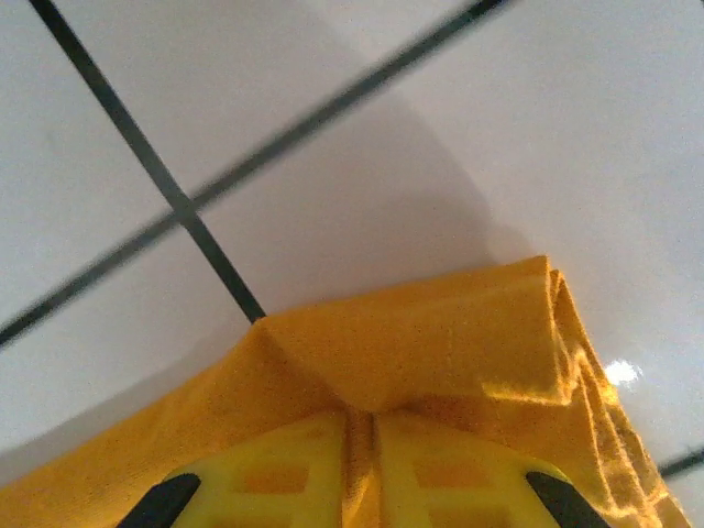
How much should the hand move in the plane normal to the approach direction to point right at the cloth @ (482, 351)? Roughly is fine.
Right 21 mm, up 24 mm.
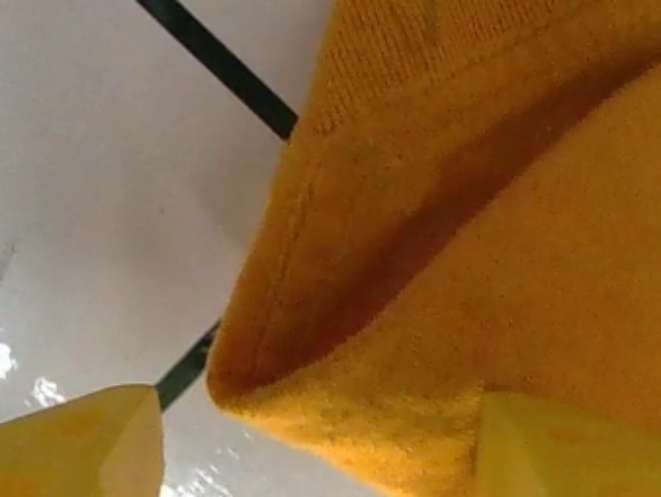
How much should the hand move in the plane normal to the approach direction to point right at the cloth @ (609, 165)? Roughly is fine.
Right 37 mm, up 26 mm.
